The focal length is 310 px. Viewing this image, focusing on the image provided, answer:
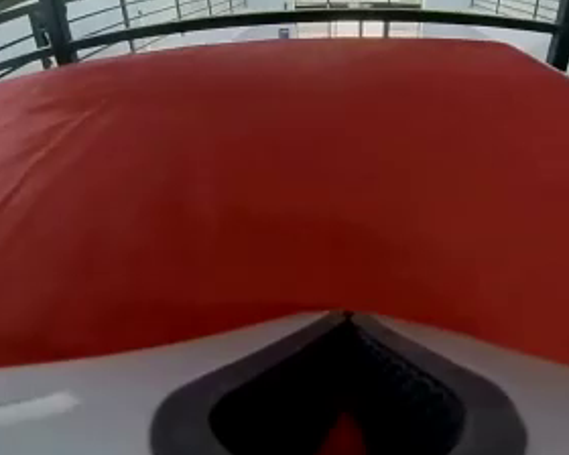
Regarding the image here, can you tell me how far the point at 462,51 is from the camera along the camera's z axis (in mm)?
392

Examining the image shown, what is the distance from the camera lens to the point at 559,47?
52.1 cm

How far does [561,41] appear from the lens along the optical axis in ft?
1.667

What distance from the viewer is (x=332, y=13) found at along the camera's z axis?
0.617m

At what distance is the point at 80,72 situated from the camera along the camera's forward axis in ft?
1.772
